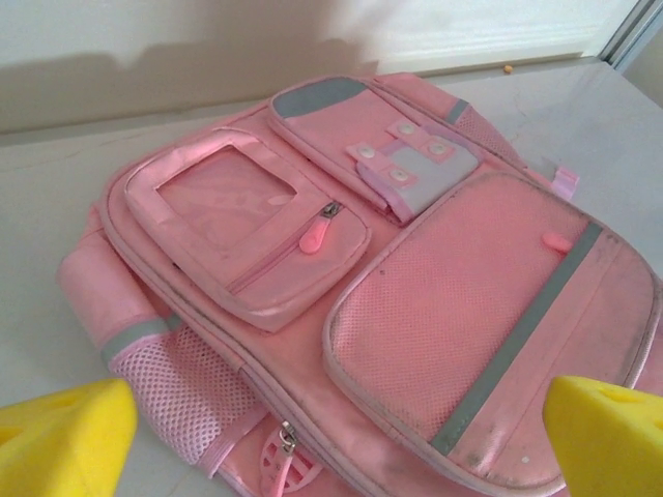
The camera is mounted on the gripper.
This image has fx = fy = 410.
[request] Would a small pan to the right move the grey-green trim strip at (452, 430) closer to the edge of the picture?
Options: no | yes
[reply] no
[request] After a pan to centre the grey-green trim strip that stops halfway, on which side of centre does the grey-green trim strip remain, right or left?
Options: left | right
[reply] right
